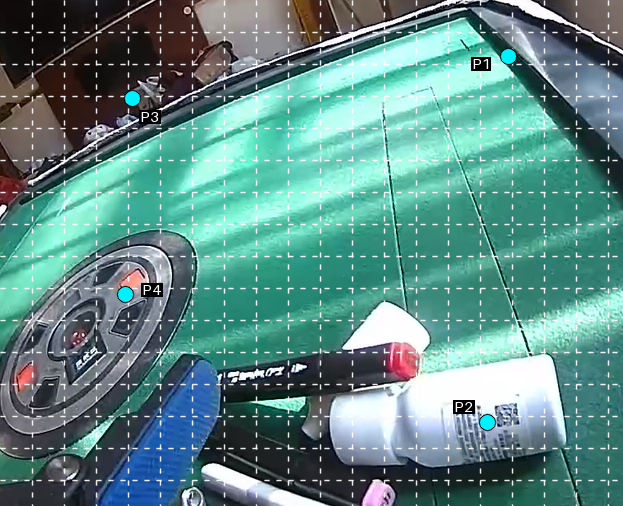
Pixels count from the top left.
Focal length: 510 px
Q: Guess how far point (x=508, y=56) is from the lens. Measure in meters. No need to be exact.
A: Point (x=508, y=56) sits about 0.4 metres away.
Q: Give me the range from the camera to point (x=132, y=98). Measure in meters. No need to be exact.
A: 2.5 metres or so.
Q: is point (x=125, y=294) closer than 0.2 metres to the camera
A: no
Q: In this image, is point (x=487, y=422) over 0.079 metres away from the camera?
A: yes
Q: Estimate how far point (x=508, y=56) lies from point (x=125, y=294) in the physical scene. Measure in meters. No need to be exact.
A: Around 0.4 metres, point to point.
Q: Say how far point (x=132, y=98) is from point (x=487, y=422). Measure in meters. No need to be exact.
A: Around 2.8 metres, point to point.
